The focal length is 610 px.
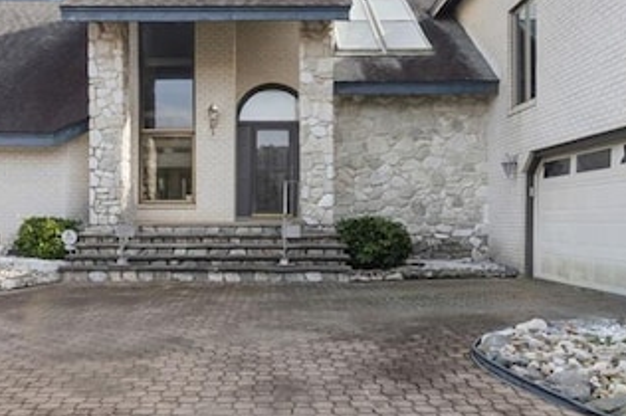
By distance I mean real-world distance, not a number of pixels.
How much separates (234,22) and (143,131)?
2963 mm

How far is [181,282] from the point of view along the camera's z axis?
978cm

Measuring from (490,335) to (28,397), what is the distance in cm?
391

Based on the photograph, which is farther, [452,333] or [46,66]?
[46,66]

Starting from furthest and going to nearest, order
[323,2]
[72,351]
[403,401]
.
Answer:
1. [323,2]
2. [72,351]
3. [403,401]

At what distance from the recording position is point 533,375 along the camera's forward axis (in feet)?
15.2

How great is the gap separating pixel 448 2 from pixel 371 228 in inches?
258

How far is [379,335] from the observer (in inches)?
242

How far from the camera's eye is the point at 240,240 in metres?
11.0

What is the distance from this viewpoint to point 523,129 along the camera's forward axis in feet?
36.4

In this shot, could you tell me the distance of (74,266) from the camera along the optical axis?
33.0ft

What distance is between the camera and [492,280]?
1067 cm

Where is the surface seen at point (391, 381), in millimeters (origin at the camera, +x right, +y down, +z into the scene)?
(557, 1268, 4617)

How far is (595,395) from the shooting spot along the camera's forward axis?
421cm

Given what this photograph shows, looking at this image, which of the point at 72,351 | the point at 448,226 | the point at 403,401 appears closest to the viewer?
the point at 403,401

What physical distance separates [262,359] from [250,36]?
9053mm

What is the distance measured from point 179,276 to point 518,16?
7.85 m

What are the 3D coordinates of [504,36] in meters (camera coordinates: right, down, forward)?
(3.64, -3.32, 12.10)

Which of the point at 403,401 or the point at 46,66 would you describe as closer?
the point at 403,401

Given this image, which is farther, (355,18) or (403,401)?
(355,18)

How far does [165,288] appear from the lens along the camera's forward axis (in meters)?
9.21

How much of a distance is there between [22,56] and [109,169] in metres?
4.89

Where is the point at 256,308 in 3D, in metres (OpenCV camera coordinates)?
(-0.73, 1.24, 7.64)
